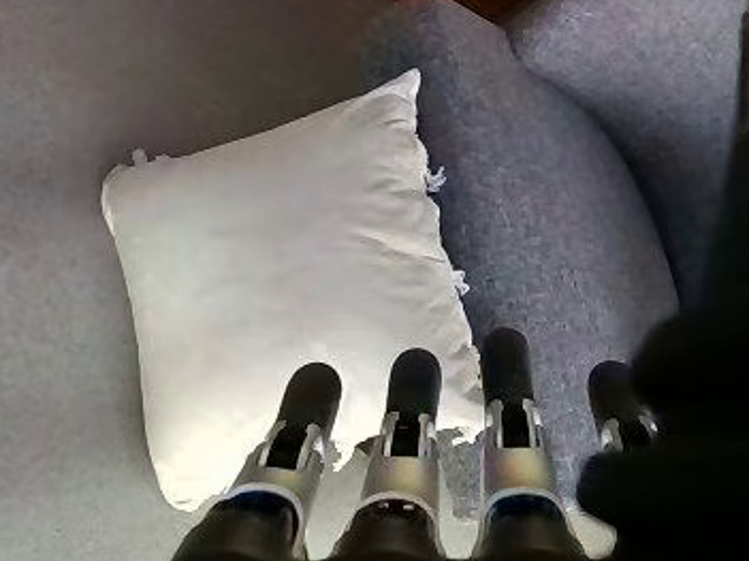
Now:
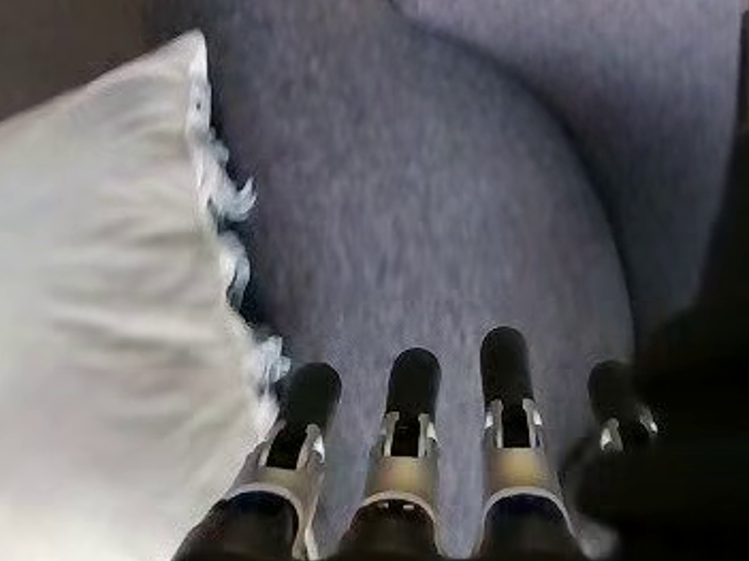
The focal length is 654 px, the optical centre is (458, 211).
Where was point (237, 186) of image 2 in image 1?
[433, 171]
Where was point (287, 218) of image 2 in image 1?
[470, 190]
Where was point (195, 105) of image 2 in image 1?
[413, 115]
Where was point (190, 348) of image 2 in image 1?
[426, 261]
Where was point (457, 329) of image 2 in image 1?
[573, 280]
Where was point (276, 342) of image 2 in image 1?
[461, 271]
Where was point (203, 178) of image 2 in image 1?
[421, 160]
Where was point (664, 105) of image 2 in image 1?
[706, 140]
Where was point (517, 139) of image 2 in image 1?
[597, 159]
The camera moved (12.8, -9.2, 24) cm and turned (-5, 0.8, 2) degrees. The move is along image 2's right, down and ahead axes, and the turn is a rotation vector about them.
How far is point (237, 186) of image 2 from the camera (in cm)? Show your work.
Match in image 1: (433, 171)
Lens distortion: small
With the camera's turn undone = (433, 171) rotated by (5, -0.8, -2) degrees = (421, 114)
Shift in x = 421 − 237 = 184 px
Pixels from centre = 421 − 458 = -37 px
Depth = (focal length × move right − pixels from centre × move ahead) / shift = (654 × 12.8 − (-37) × 24) / 184 = (8371.2 − (-888)) / 184 = 9259.2 / 184 = 50.3 cm
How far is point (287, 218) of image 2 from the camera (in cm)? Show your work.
Match in image 1: (470, 190)
Lens distortion: small
With the camera's turn undone = (470, 190) rotated by (5, -0.8, -2) degrees = (459, 132)
Shift in x = 459 − 287 = 172 px
Pixels from centre = 459 − 458 = 1 px
Depth = (focal length × move right − pixels from centre × move ahead) / shift = (654 × 12.8 − 1 × 24) / 172 = (8371.2 − 24) / 172 = 8347.2 / 172 = 48.5 cm
